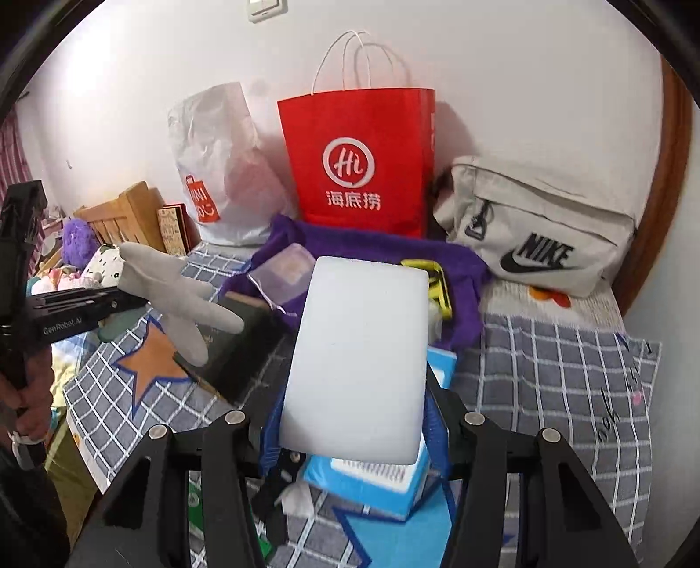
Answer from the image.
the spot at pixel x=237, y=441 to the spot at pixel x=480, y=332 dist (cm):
28.4
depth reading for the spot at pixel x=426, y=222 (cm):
43.7
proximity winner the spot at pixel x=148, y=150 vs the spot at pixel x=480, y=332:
spot at pixel x=480, y=332
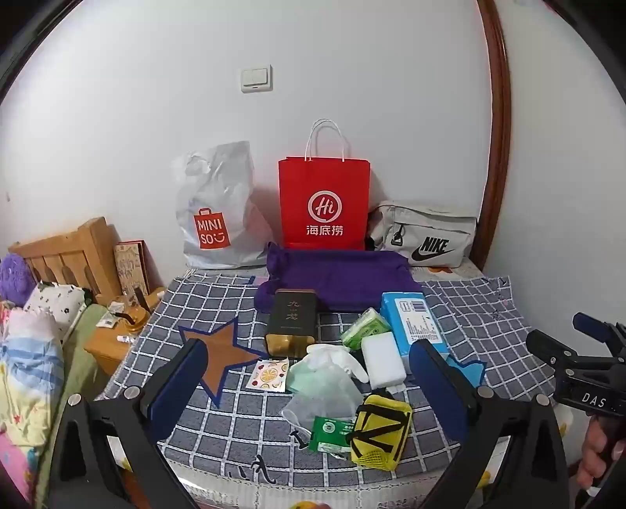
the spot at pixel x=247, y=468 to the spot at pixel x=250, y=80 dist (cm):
83.2
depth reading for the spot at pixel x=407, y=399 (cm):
30.8
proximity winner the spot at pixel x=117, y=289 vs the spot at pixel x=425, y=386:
spot at pixel x=425, y=386
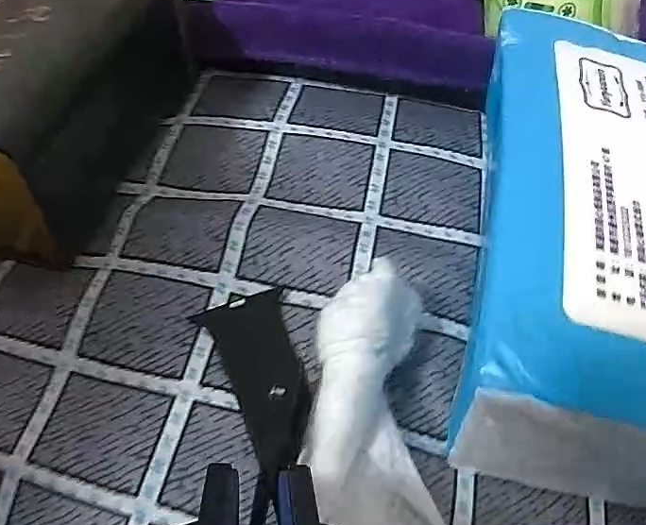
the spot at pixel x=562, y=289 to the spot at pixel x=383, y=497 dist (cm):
6.8
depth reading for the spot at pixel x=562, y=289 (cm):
12.2
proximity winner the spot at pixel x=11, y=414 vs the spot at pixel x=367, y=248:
spot at pixel x=11, y=414
